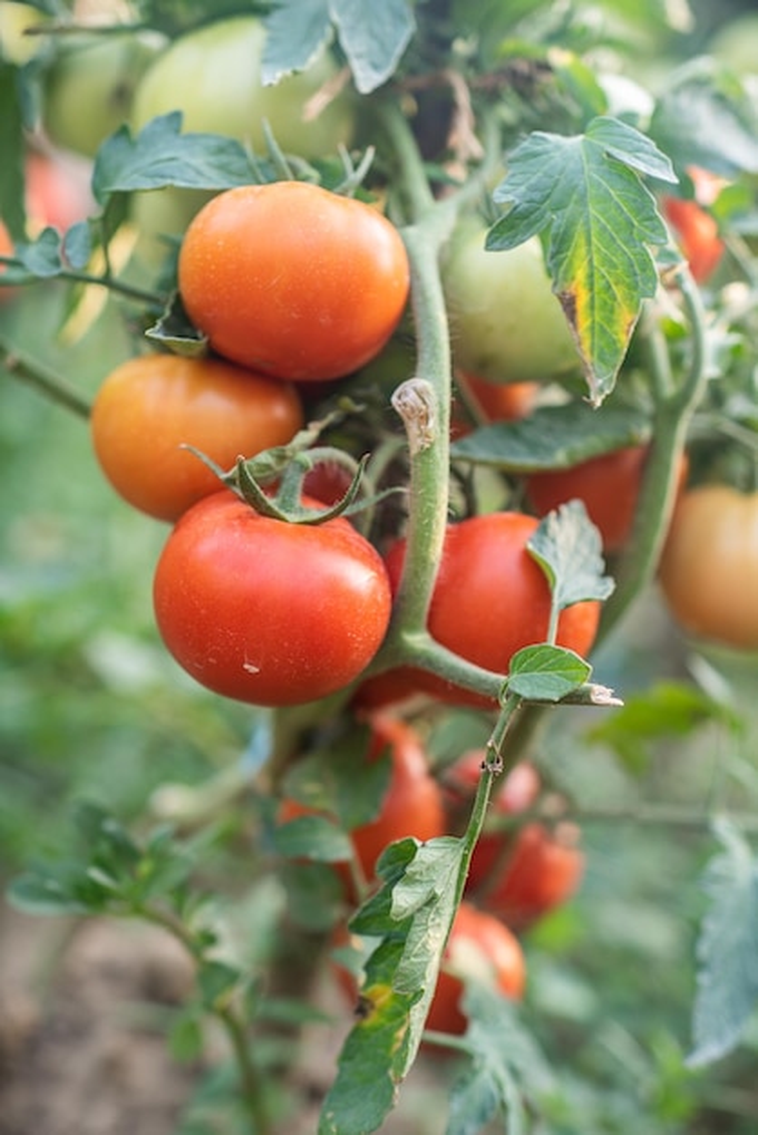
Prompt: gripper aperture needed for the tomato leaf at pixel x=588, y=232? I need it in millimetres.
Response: 50mm

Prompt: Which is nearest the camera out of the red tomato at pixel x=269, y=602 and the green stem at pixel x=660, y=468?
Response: the red tomato

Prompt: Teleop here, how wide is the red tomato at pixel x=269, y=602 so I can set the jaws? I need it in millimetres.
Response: 68mm

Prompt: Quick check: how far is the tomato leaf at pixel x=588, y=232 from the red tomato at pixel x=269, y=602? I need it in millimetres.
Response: 142mm

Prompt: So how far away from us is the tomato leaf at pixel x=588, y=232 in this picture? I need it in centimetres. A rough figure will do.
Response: 51cm

